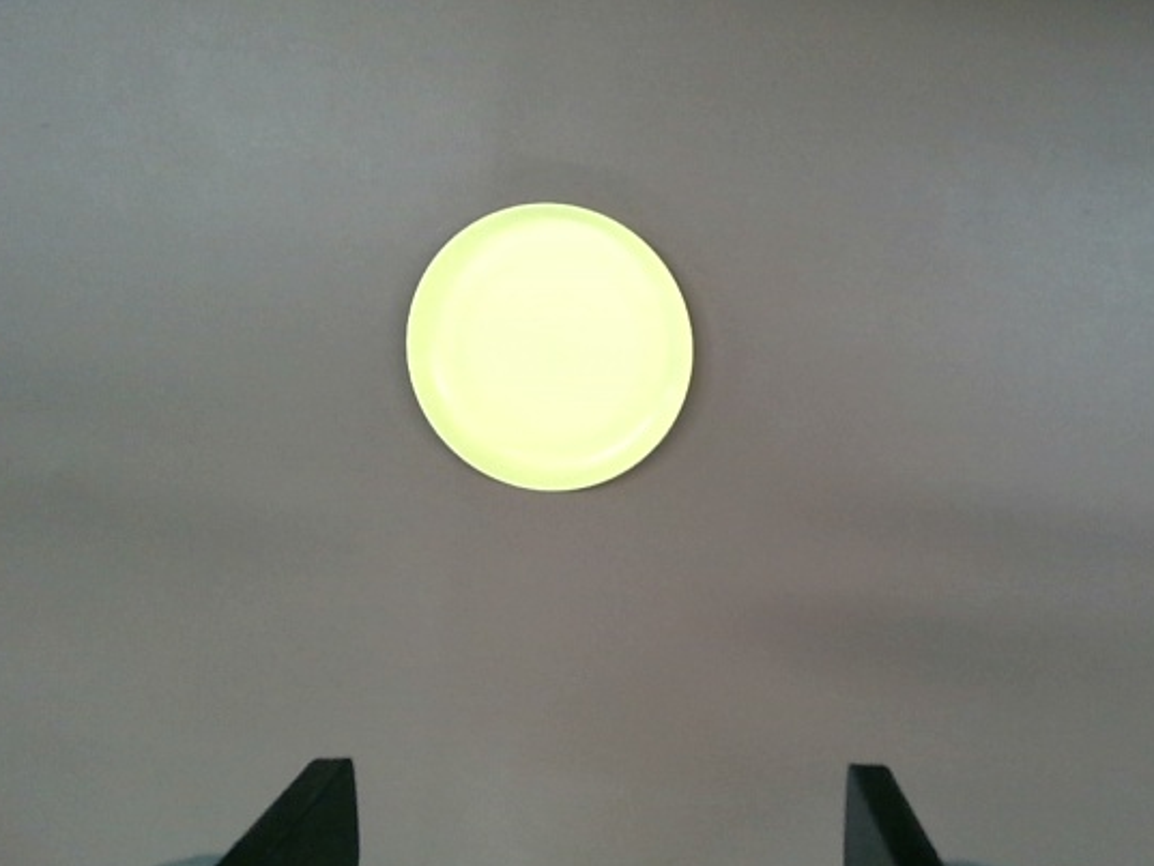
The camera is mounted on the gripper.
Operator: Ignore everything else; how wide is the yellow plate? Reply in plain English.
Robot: The yellow plate measures 7.3 inches across.
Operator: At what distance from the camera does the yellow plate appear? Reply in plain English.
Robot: Seen from the camera, the yellow plate lies at a depth of 21.7 inches.
